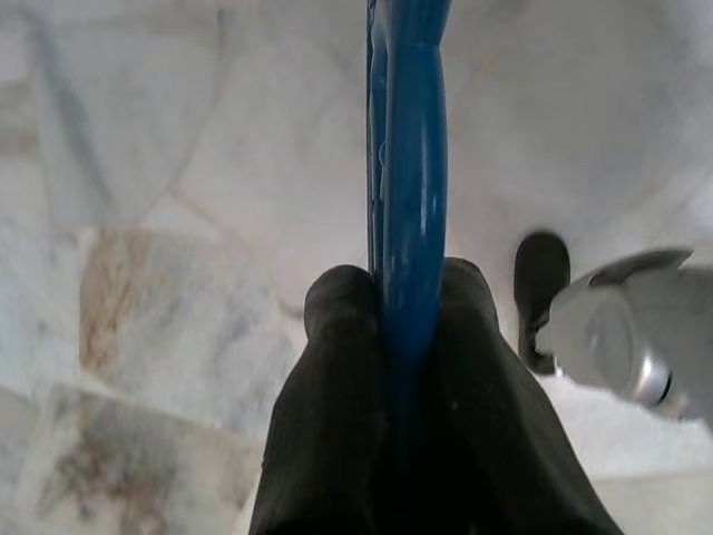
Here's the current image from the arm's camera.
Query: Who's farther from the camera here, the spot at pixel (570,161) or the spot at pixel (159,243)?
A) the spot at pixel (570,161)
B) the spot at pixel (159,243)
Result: B) the spot at pixel (159,243)
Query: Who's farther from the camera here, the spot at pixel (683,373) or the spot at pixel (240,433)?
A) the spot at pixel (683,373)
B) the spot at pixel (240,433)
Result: B) the spot at pixel (240,433)
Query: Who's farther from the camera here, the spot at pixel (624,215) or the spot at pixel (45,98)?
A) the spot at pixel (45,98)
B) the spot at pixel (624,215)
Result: A) the spot at pixel (45,98)
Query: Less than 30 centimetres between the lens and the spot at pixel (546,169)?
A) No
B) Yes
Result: A) No
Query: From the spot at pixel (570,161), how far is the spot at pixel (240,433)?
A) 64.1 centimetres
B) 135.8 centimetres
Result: A) 64.1 centimetres
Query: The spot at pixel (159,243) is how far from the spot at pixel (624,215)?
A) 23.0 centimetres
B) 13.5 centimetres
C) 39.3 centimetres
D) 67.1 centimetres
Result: D) 67.1 centimetres
